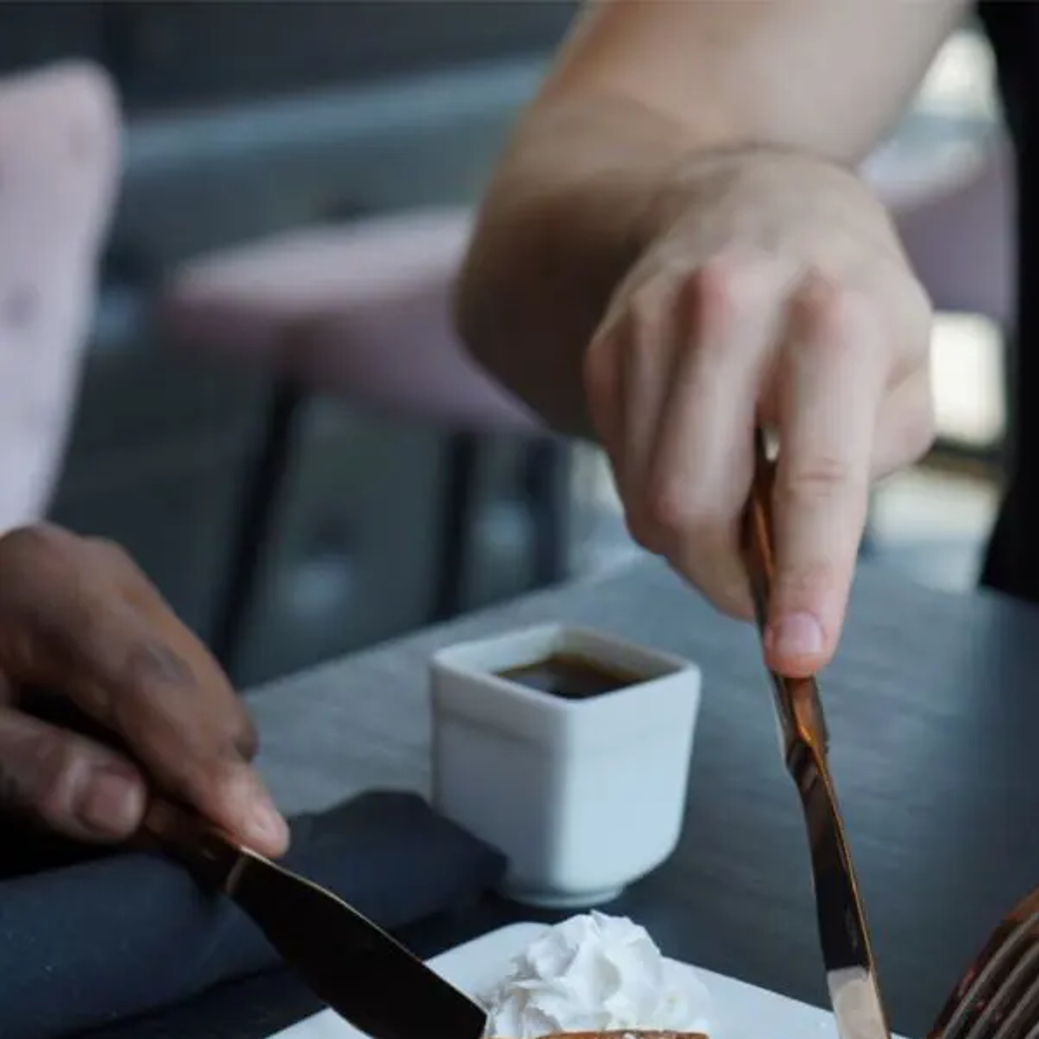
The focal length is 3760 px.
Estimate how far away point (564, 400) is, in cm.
119.4
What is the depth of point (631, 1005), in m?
0.85
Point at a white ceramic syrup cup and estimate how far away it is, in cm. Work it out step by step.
Position in the image: (566, 761)
Endpoints: (462, 643), (656, 865)
Apparent span = √((656 - 462)² + (865 - 643)²) = 295 px
Physical span ≈ 7.7 cm
Distance from the camera = focal length × physical span / apparent span = 3760 × 7.7 / 295 = 98.1 cm
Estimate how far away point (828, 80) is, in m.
1.26
